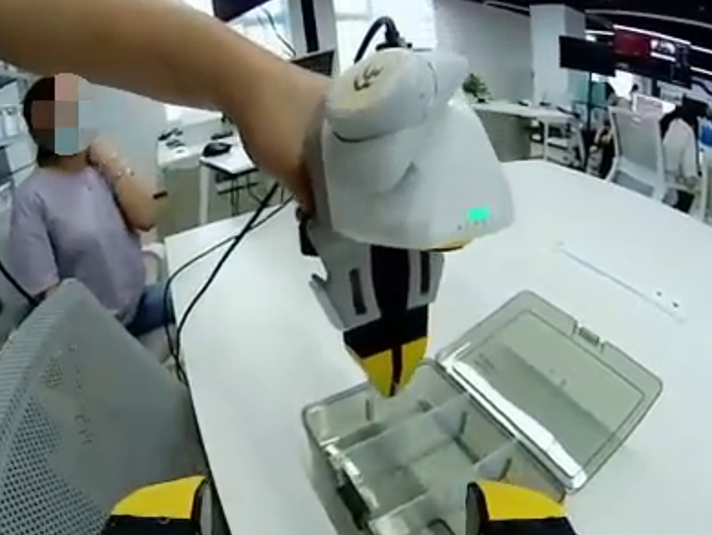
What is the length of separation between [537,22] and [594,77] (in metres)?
1.999

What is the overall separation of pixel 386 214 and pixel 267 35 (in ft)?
14.910

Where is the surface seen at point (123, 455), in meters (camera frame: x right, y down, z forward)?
(-0.173, 0.137, 0.224)

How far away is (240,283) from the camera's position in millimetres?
547

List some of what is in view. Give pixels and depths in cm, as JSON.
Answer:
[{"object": "box", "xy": [479, 426], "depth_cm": 26.0}]

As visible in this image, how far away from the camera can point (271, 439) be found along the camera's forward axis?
296 mm

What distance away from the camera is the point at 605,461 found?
19.5cm

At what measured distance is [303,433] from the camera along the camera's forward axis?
0.300 meters

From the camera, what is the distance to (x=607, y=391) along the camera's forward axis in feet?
0.793

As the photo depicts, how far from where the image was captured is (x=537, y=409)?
0.838 feet

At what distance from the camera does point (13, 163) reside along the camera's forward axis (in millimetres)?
2183

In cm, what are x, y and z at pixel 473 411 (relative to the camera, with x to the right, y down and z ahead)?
(9.0, 10.5, 26.4)

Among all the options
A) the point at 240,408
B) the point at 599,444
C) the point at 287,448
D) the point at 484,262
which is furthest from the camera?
the point at 484,262

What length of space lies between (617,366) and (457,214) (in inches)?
9.04

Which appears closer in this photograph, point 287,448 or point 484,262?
point 287,448

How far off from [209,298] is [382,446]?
0.365m

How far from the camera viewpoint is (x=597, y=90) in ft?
10.593

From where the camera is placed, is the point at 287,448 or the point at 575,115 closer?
the point at 287,448
